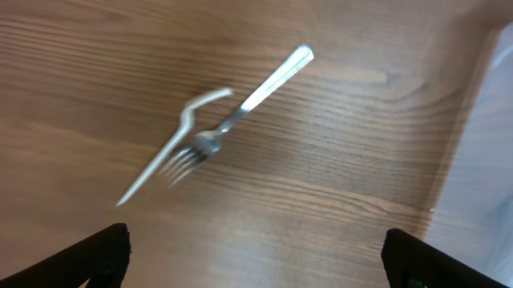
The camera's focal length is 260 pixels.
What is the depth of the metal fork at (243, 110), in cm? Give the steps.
Actual span ≈ 19.2 cm
Edges: (166, 177), (312, 53)
Apparent span = sqrt((312 - 166)^2 + (177 - 53)^2) = 192 px
Depth = focal length * actual span / apparent span = 260 * 19.2 / 192 = 26.0 cm
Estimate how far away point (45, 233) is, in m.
0.29
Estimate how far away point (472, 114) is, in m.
0.25
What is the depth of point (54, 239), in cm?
29.0
